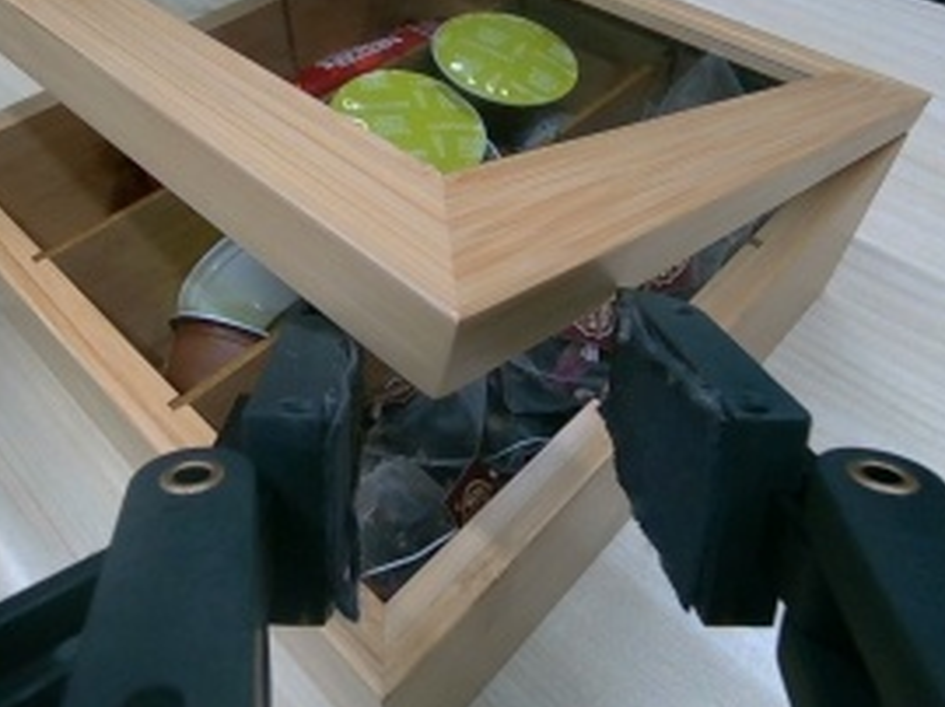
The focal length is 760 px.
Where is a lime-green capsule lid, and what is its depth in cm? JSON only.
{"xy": [411, 110], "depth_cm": 25.5}
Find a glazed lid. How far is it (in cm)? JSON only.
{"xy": [502, 57], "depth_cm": 27.1}
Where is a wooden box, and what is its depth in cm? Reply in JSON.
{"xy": [169, 152], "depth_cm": 10.0}
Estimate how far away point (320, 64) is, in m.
0.304
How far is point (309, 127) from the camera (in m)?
0.102
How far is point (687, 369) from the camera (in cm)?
7.6
